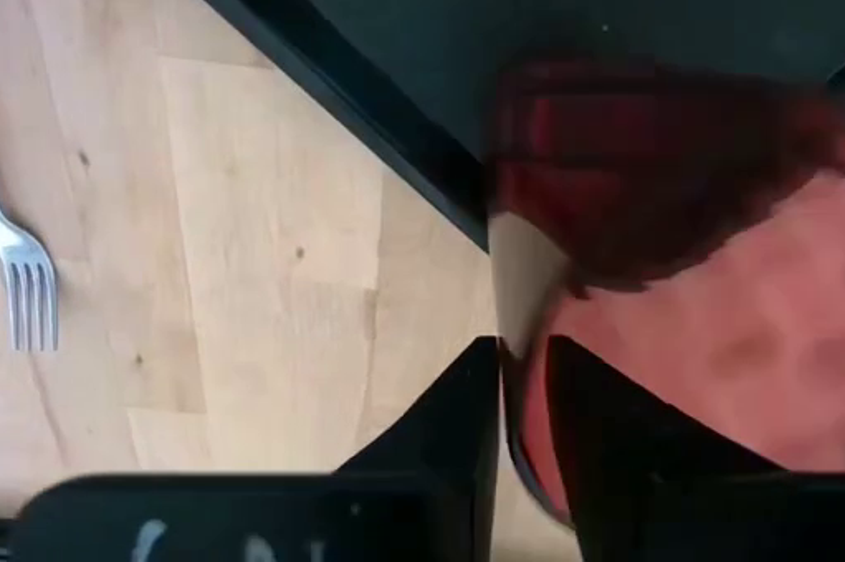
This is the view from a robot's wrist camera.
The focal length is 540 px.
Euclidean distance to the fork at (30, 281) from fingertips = 27.2 cm.
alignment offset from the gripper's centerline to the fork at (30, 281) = 22.7 cm to the left, then 3.8 cm down.
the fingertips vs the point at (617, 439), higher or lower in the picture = Higher.
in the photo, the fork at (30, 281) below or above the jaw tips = Above.
